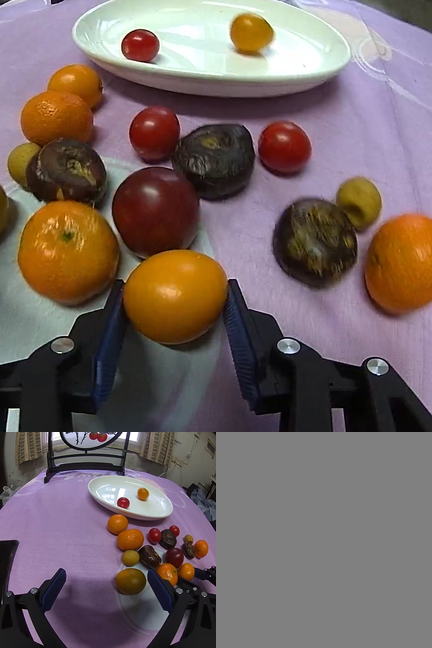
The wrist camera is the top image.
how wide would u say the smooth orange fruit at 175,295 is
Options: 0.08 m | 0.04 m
0.04 m
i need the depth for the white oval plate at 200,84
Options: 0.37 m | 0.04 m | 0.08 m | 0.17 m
0.17 m
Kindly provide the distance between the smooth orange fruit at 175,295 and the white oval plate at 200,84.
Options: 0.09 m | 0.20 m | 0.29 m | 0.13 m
0.13 m
